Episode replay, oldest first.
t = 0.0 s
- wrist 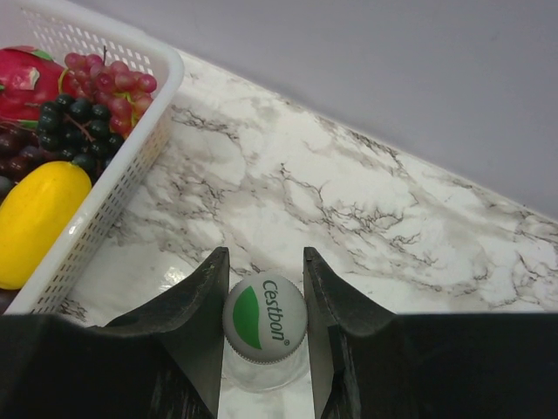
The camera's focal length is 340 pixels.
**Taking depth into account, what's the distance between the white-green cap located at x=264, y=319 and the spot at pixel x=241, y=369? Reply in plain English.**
In the real scene, the white-green cap located at x=264, y=319 and the spot at pixel x=241, y=369 are separated by 0.247 m, point to point.

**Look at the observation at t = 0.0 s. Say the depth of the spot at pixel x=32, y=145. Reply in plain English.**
The camera is separated from the spot at pixel x=32, y=145 by 0.326 m.

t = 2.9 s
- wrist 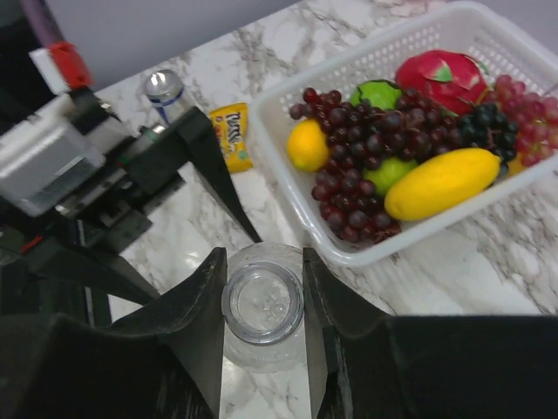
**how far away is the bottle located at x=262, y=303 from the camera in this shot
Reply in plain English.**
The distance from the camera to the bottle located at x=262, y=303 is 0.123 m.

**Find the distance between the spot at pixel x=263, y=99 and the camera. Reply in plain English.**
Seen from the camera, the spot at pixel x=263, y=99 lies at a depth of 0.445 m.

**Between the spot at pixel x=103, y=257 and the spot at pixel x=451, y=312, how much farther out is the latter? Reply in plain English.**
Relative to the camera, the spot at pixel x=451, y=312 is deeper than the spot at pixel x=103, y=257 by 0.159 m.

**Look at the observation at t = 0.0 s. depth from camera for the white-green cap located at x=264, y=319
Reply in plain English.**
Seen from the camera, the white-green cap located at x=264, y=319 lies at a depth of 0.112 m.

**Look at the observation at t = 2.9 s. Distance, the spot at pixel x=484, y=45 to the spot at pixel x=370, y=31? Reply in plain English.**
Straight-line distance, the spot at pixel x=484, y=45 to the spot at pixel x=370, y=31: 0.218 m.

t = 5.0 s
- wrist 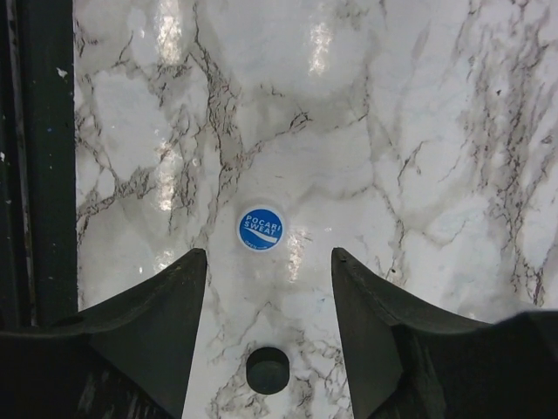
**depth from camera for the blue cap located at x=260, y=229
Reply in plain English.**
The image puts the blue cap located at x=260, y=229 at a depth of 0.194 m.

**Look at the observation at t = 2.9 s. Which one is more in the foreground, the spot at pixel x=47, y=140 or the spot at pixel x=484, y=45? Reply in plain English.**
Comparing how far the spot at pixel x=47, y=140 and the spot at pixel x=484, y=45 are from the camera, the nearer is the spot at pixel x=47, y=140.

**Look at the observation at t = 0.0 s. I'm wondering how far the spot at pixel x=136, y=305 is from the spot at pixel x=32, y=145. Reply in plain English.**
Measured in 3D, the distance from the spot at pixel x=32, y=145 to the spot at pixel x=136, y=305 is 0.186 m.

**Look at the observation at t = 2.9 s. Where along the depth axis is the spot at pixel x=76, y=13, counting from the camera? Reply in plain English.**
From the lens, the spot at pixel x=76, y=13 is about 0.589 m away.

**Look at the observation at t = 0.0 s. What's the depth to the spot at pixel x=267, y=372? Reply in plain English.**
The depth of the spot at pixel x=267, y=372 is 0.327 m.

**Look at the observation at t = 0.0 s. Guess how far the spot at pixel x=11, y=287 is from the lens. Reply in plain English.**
The spot at pixel x=11, y=287 lies at roughly 0.275 m from the camera.

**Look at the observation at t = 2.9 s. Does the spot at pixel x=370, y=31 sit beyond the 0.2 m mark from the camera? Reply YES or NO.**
YES

